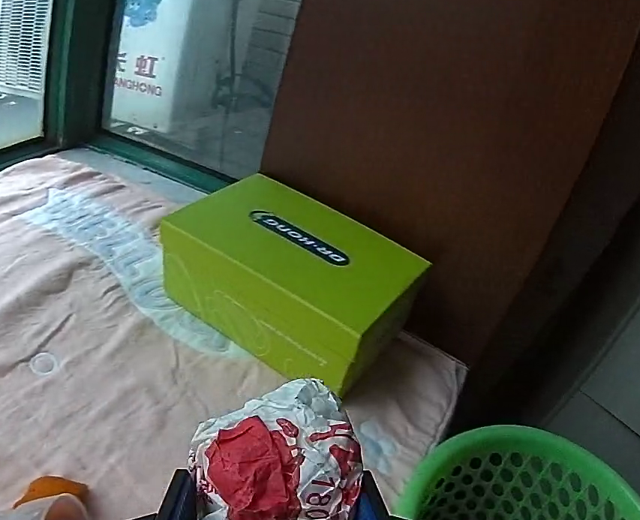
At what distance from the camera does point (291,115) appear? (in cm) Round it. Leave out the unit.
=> 46
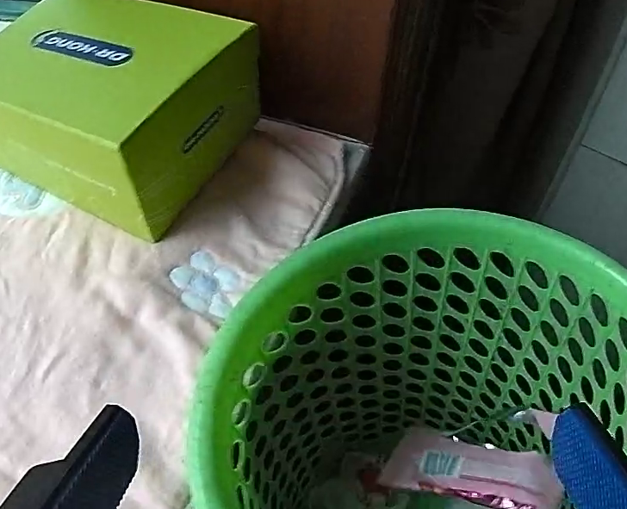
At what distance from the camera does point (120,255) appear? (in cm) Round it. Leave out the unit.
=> 32
